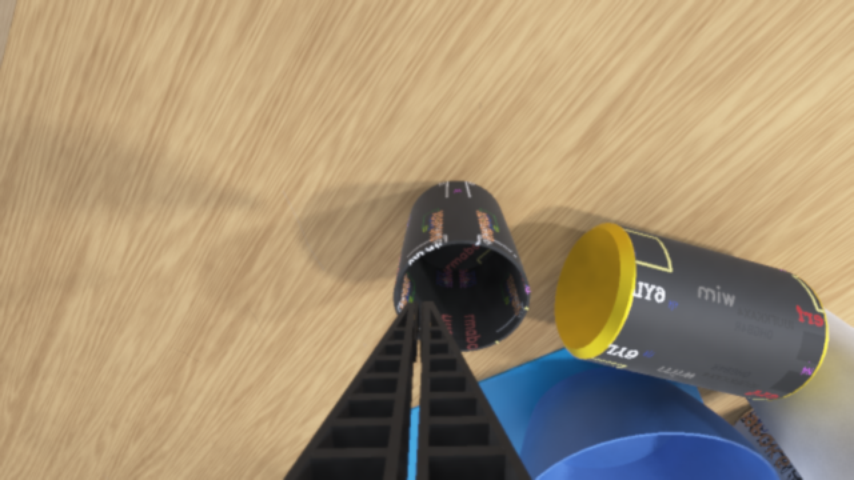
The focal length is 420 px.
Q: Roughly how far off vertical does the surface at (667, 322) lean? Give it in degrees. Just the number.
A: 70
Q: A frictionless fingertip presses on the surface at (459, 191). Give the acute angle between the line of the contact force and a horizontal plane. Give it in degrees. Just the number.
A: 2
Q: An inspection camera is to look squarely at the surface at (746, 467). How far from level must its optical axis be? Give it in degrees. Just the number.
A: 15
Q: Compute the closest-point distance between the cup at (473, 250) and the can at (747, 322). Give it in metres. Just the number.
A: 0.040
